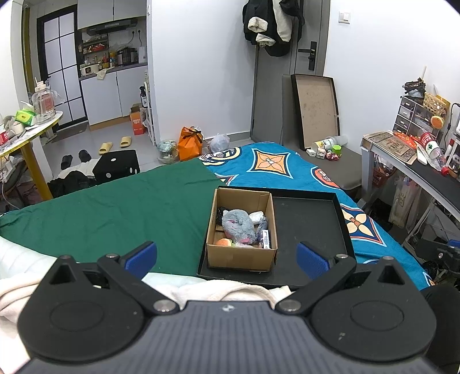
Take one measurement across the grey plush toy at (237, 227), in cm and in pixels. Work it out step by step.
True size ~ 7.0 cm
Opposite edges: (225, 233), (252, 222)
Apparent size = sqrt((252 - 225)**2 + (233 - 222)**2) = 29 px
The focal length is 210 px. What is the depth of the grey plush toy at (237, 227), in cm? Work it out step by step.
Distance = focal length * true size / apparent size = 210 * 7.0 / 29 = 50.7 cm
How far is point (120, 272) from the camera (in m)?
0.073
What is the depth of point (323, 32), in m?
0.932
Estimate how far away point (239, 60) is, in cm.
155.4
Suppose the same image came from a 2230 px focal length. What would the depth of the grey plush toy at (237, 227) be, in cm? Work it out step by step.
Distance = focal length * true size / apparent size = 2230 * 7.0 / 29 = 538.3 cm
